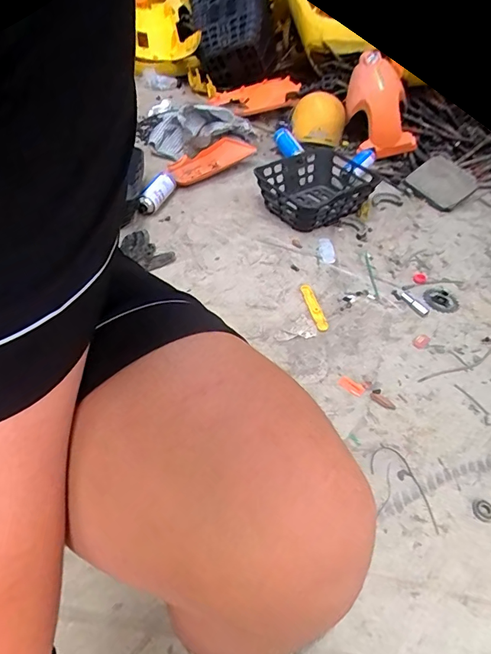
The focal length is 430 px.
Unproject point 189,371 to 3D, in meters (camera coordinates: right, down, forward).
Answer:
(-0.030, 0.024, 0.228)

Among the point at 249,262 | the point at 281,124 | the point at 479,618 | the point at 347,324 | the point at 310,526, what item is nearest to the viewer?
the point at 310,526

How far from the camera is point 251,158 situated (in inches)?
56.31

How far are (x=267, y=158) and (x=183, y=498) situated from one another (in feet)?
4.59

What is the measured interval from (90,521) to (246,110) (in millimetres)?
1701

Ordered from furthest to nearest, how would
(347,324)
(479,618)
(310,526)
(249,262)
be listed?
(249,262) → (347,324) → (479,618) → (310,526)

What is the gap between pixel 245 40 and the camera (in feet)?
5.17

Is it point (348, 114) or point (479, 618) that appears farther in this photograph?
point (348, 114)

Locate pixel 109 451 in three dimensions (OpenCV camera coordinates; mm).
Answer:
(-68, 62, 216)

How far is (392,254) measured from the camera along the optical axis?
1.15 meters

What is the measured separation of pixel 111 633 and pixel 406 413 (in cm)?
61.7

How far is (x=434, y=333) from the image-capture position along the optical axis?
0.98m

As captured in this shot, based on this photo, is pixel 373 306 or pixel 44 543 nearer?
pixel 44 543

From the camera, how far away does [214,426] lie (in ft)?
0.66

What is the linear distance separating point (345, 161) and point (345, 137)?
10.49 inches

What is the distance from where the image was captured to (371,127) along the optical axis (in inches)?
52.93

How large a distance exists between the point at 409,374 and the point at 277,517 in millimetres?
799

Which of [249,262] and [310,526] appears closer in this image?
[310,526]

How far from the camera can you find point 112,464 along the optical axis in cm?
21.5

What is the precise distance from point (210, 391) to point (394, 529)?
624mm

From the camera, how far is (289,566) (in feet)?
0.61

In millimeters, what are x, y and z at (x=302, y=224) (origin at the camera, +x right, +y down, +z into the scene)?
(153, -275, 1156)

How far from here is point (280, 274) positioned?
1.09 meters
